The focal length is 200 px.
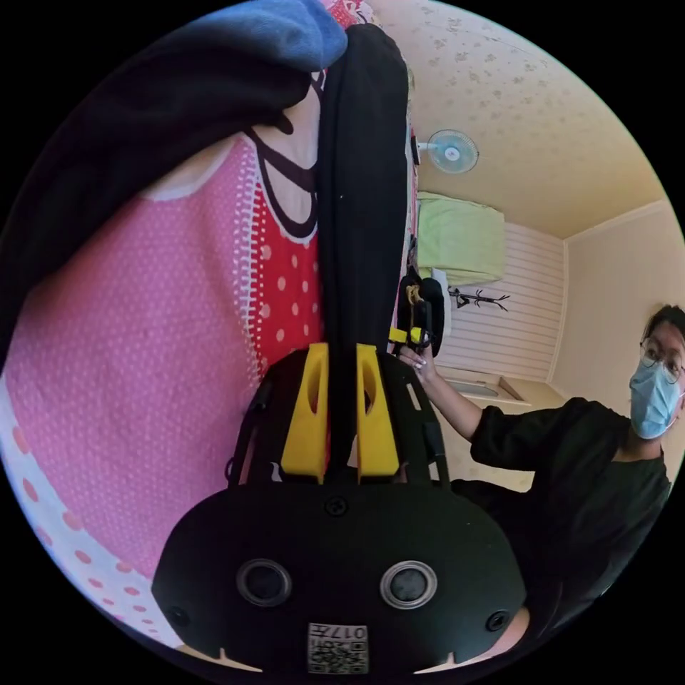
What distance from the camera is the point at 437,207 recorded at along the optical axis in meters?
1.962

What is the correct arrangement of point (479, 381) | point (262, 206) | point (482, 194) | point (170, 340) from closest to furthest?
point (170, 340)
point (262, 206)
point (482, 194)
point (479, 381)

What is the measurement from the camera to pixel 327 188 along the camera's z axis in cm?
13.6

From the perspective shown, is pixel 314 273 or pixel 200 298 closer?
pixel 200 298

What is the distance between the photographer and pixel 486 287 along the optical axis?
7.533 feet

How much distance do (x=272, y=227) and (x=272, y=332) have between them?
65 mm

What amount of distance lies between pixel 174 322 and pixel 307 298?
0.105m

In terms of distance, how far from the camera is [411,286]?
90.0 cm

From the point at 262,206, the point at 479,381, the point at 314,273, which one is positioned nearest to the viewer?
the point at 262,206

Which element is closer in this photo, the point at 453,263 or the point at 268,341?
the point at 268,341

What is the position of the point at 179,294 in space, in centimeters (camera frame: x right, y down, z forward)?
(-6.5, -2.2, 6.1)

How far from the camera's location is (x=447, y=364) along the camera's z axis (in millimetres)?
2861

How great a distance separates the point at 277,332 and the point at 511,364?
3.569m

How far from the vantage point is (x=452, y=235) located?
2.023 m

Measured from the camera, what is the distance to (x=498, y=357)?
256.8cm

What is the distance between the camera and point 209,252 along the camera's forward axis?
7.0cm

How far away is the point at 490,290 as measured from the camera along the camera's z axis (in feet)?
7.529

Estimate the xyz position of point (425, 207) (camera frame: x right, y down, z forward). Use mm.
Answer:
(992, -1760, 2003)

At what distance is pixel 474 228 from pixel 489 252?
1.148 feet

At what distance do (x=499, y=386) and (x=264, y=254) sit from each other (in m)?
3.577

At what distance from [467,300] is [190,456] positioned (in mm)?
2989

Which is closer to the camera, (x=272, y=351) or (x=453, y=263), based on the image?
(x=272, y=351)

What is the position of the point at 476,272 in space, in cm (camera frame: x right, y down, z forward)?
(165.8, -98.2, 212.3)
